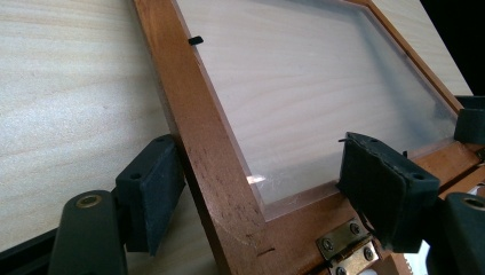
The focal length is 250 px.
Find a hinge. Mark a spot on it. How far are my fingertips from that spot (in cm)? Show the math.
Where the fingertips would meet: at (265, 151), depth ≈ 11.2 cm
Hinge: at (346, 245), depth ≈ 8.4 cm
Forward = object depth − fingertip depth = 8.4 − 11.2 = -2.8 cm
Right of the fingertips ≈ 2.5 cm
Down from the fingertips ≈ 3.1 cm
Straight-line distance = √(forward² + right² + down²) = √((-2.8)² + 2.5² + 3.1²) = 4.9 cm
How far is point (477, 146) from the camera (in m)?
0.176
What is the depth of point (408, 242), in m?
0.069
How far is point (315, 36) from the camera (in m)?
0.219
